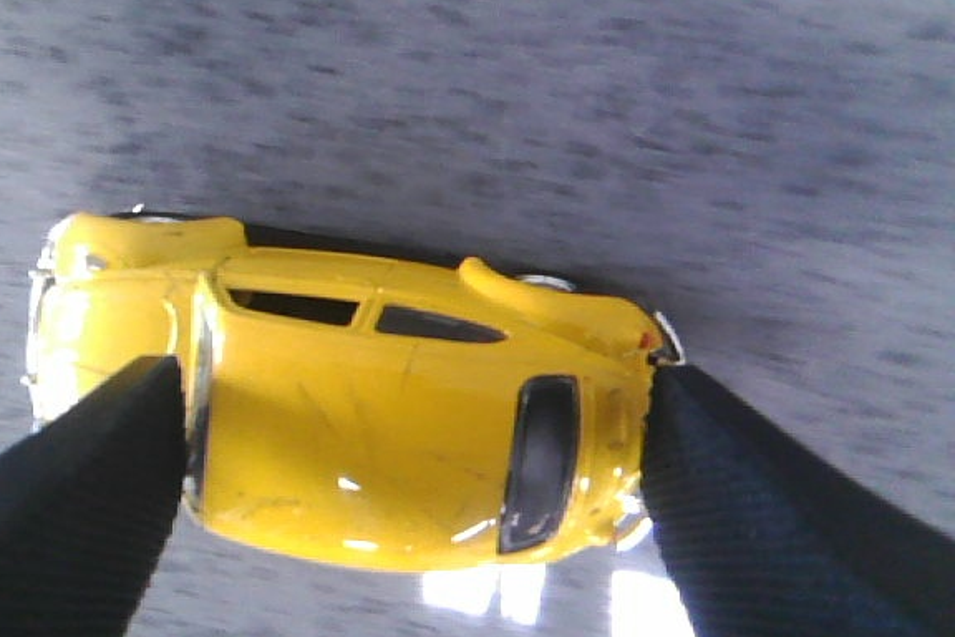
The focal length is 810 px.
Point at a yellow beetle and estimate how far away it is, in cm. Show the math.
Position in the image: (393, 415)
Opposite edges: (26, 349), (640, 448)
Apparent size = √((640 - 26)² + (448 - 349)²) = 622 px
Actual size ≈ 9.2 cm
Distance from the camera = focal length × actual size / apparent size = 810 × 9.2 / 622 = 12.0 cm
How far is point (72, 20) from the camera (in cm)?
15.2
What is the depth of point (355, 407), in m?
0.110
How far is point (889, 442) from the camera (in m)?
0.139
